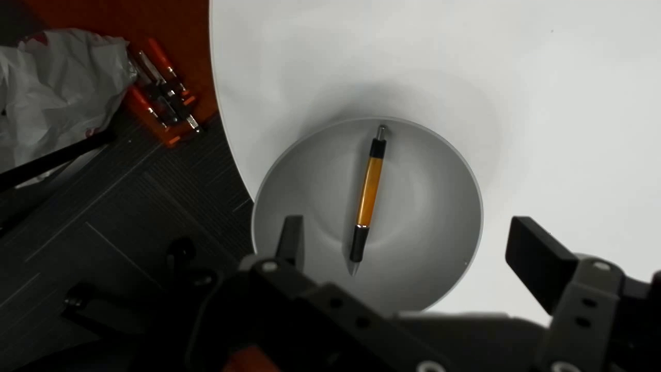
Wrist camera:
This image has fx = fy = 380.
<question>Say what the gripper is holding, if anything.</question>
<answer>nothing</answer>
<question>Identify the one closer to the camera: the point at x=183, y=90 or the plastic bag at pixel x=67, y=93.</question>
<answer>the plastic bag at pixel x=67, y=93</answer>
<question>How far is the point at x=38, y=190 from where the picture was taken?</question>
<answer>1064 mm</answer>
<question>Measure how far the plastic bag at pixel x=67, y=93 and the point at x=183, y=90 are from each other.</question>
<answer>262 mm</answer>
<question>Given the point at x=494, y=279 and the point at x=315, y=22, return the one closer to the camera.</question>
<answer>the point at x=315, y=22</answer>
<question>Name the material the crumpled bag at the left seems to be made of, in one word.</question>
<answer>plastic</answer>
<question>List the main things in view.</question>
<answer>bowl, pen, white table, plastic bag, orange-handled tools, gripper</answer>
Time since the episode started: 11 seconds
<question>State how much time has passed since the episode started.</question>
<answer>11 seconds</answer>
